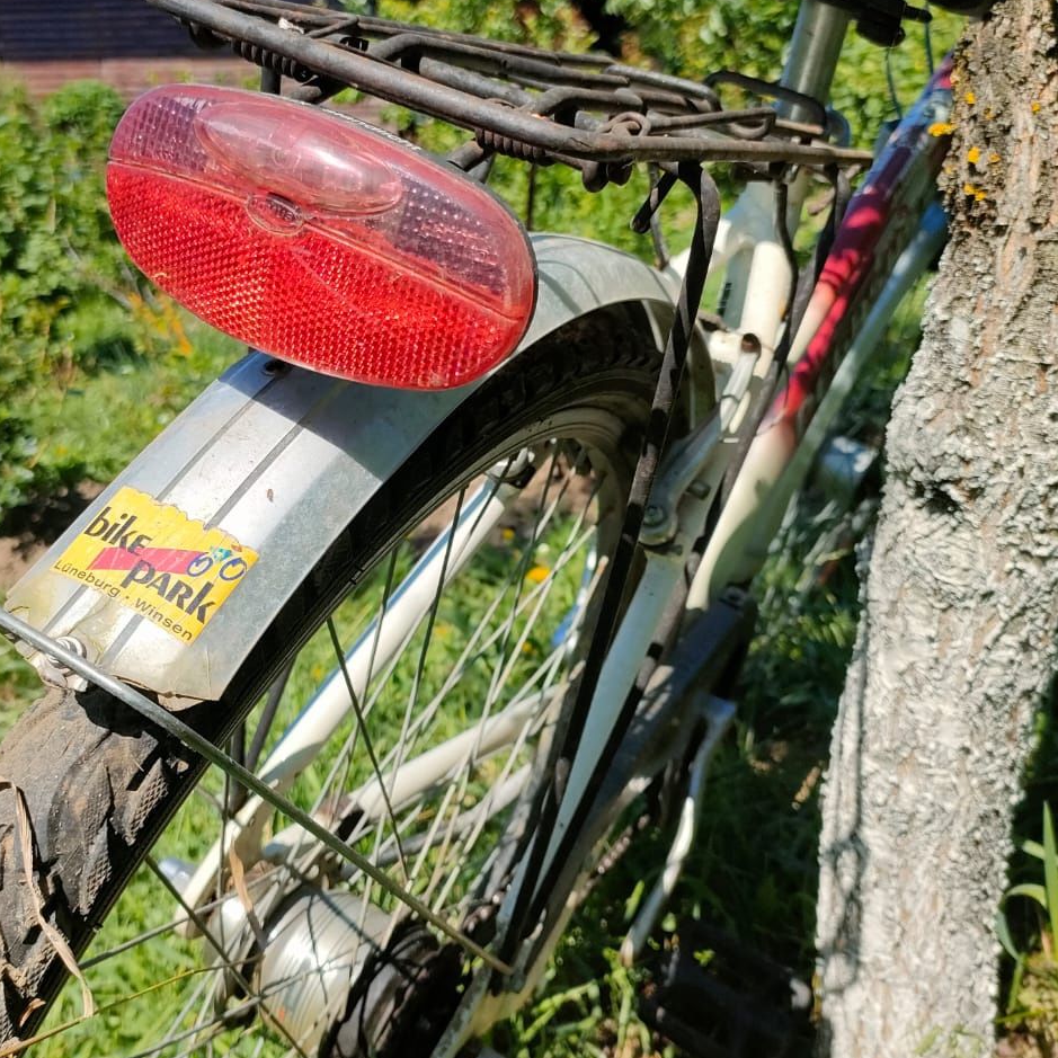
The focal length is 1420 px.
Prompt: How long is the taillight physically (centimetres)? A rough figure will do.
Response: Looks like 13 cm.

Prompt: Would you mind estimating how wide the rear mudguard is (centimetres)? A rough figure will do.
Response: Probably around 6 cm.

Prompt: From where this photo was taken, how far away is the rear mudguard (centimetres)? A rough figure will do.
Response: It's roughly 43 cm from the lens.

